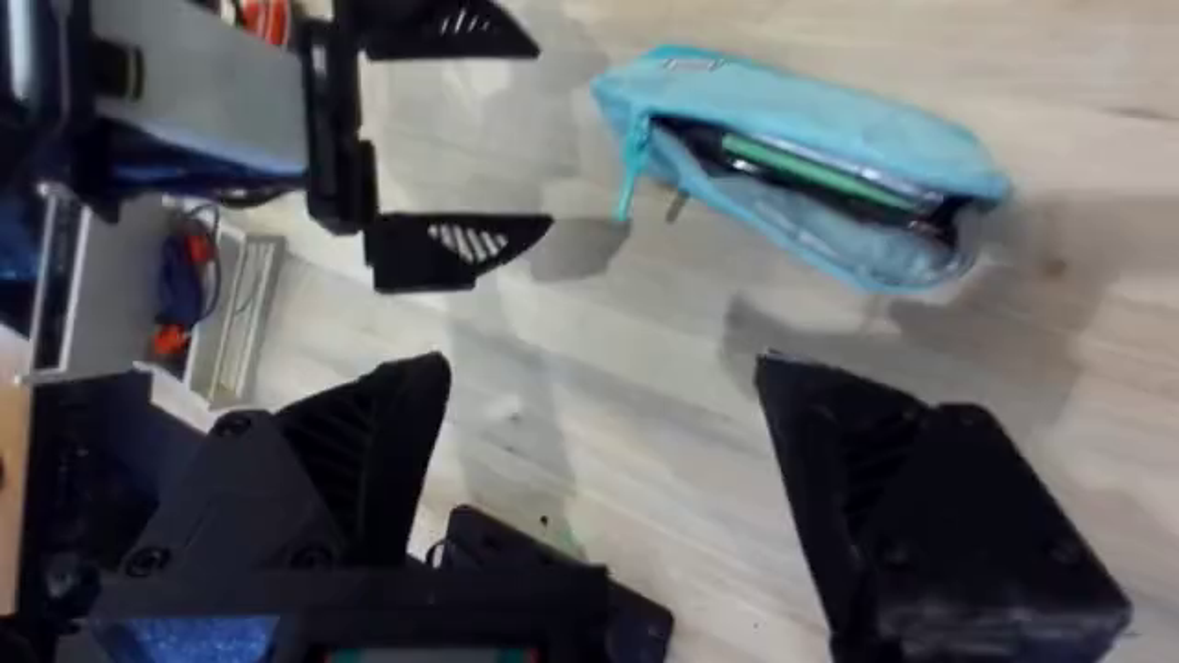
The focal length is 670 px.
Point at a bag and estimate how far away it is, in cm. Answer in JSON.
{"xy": [770, 155], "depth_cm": 36.5}
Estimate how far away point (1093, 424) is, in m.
0.358
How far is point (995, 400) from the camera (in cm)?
37.9
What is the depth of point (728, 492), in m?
0.456
